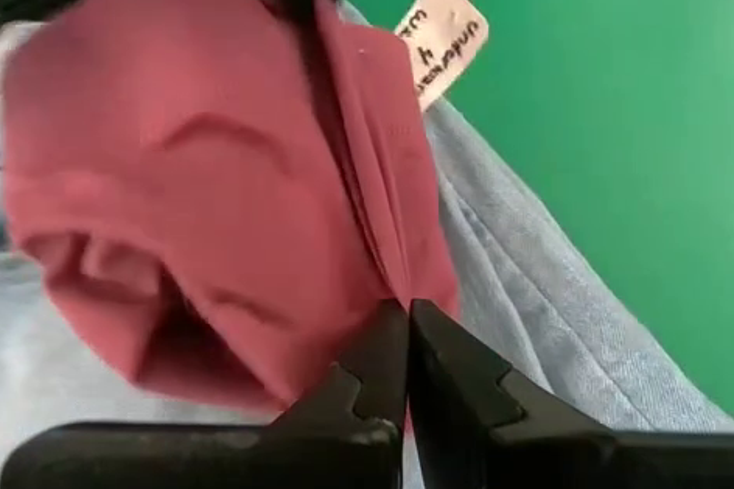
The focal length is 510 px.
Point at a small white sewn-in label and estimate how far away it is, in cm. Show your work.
Position in the image: (440, 28)
Opposite edges: (404, 17), (462, 70)
Span in the image = √((462 − 404)² + (70 − 17)²) = 79 px
True span ≈ 3.2 cm
Distance from the camera = focal length × true span ÷ span in the image = 510 × 3.2 ÷ 79 = 20.7 cm
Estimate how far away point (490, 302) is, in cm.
16.8
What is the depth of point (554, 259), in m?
0.166
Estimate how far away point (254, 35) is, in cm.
13.6
